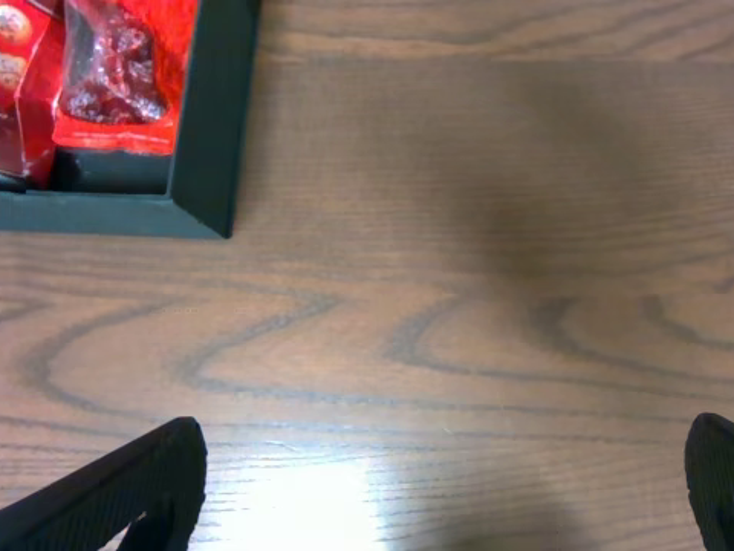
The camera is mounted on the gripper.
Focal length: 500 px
The gripper's remaining advance to be level with the box at x=155, y=208 is 188 millimeters.
Horizontally, the box at x=155, y=208 is offset from the gripper to the left.
